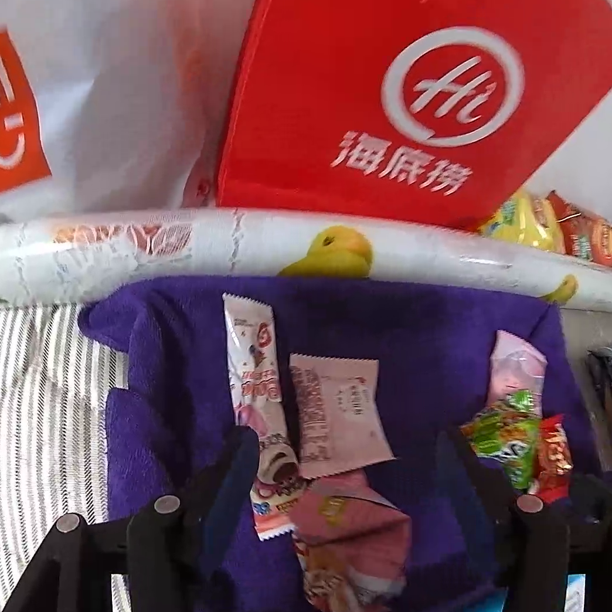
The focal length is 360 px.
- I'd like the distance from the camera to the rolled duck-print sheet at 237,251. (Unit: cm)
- 18 centimetres from the camera.
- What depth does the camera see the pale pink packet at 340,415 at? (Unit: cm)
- 19 centimetres or so.
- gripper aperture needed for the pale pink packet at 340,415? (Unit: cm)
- Around 4 centimetres, I'd say.
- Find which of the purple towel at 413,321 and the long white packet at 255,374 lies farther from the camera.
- The purple towel is the farther one.
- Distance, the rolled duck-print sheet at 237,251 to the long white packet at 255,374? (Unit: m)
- roughly 0.06 metres
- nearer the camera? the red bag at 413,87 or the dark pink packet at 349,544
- Pretty sure it's the dark pink packet.
